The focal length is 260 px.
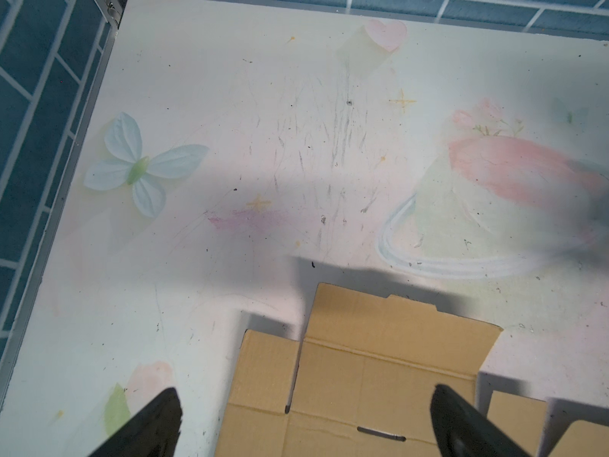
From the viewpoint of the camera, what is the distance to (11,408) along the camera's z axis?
0.193 metres

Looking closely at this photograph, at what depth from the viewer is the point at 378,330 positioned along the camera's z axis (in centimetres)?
20.6

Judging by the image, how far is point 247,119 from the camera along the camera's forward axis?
0.289 meters

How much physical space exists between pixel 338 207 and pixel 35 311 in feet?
0.939

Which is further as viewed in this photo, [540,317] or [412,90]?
[412,90]

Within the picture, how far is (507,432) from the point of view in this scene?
0.628 ft

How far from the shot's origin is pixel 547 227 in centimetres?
26.2

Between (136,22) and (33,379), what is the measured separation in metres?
0.368

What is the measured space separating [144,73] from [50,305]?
245 mm

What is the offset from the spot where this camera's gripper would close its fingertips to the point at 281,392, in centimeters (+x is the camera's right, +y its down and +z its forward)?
(-1.7, 6.3, 10.3)

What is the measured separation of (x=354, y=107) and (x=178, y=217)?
0.718 feet

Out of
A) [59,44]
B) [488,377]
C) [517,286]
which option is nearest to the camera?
[488,377]

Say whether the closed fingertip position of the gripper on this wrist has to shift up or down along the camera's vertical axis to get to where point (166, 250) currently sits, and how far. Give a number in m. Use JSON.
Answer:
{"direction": "up", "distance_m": 0.039}

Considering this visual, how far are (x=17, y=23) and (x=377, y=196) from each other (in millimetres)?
386

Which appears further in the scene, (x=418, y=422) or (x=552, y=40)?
(x=552, y=40)

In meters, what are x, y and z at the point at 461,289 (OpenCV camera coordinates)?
(0.148, 0.055, 0.238)

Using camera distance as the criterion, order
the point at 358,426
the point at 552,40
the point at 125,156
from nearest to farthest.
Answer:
the point at 358,426 → the point at 125,156 → the point at 552,40

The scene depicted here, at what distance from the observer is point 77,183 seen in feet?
0.843

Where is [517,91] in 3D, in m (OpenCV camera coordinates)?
(0.252, -0.150, 0.317)

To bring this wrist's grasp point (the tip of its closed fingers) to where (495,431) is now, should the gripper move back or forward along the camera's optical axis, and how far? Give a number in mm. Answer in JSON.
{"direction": "back", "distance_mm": 24}

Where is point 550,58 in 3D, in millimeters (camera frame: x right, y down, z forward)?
(304, -194, 336)

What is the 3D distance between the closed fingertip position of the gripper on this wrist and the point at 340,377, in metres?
0.131

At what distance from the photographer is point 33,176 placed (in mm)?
278

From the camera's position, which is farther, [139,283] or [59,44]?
[59,44]

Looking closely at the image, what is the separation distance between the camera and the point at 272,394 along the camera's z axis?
7.57 inches

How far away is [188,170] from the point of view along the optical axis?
0.266m

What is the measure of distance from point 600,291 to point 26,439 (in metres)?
0.516
